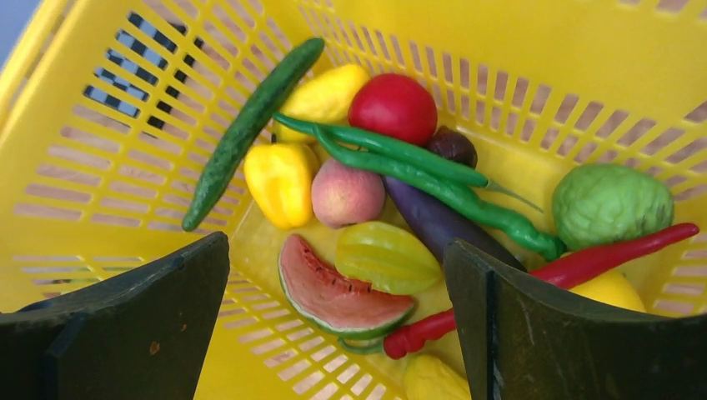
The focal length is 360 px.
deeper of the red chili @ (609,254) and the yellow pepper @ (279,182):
yellow pepper
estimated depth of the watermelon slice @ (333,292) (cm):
34.2
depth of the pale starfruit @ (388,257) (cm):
31.1
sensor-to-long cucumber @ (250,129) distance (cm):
34.8
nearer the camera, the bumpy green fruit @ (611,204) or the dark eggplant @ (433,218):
bumpy green fruit
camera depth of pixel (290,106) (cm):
36.1
